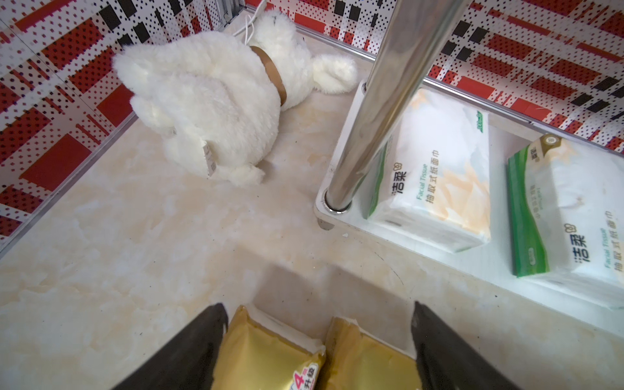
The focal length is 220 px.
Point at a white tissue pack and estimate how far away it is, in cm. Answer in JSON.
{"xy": [430, 202], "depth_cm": 17.0}
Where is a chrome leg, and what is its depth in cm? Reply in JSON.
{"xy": [423, 20], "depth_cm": 7.5}
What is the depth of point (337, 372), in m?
0.164
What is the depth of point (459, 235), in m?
0.179
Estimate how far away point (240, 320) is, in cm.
16.8
